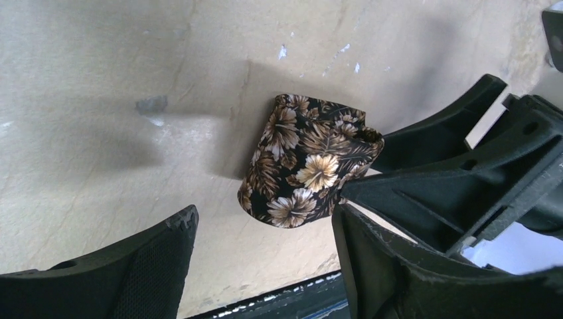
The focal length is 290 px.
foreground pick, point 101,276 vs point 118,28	point 101,276
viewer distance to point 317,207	17.7 centimetres
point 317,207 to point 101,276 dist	12.6 centimetres
